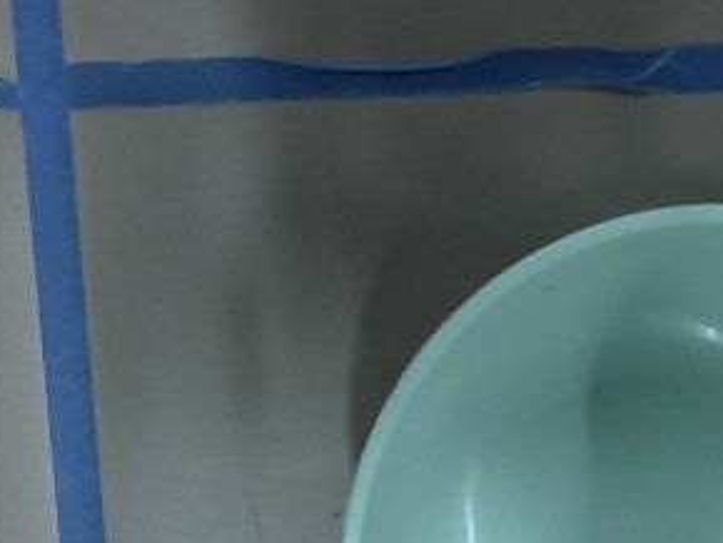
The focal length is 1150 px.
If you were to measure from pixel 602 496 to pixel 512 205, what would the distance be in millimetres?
65

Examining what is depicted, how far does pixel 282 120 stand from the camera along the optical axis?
237 mm

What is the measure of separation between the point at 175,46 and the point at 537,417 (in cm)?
10.6

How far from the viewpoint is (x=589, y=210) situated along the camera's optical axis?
0.788ft

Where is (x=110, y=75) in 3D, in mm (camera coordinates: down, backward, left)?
(-39, -236, 50)

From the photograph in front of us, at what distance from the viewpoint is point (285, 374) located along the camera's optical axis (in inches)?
9.56

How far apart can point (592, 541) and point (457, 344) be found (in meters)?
0.066

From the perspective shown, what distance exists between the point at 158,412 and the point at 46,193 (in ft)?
0.165

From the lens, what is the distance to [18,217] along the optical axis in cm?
23.9

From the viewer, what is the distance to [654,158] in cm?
23.9

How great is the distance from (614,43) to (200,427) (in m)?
0.118

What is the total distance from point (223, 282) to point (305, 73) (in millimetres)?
46

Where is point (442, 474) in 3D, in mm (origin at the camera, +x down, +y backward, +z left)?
(42, -237, -17)

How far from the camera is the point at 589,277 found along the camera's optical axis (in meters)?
0.225

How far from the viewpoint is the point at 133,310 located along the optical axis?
0.241 m

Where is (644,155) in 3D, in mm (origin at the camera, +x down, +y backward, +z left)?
(-24, -239, -59)

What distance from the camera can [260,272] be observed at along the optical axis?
9.46 inches

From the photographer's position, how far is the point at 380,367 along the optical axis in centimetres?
24.4
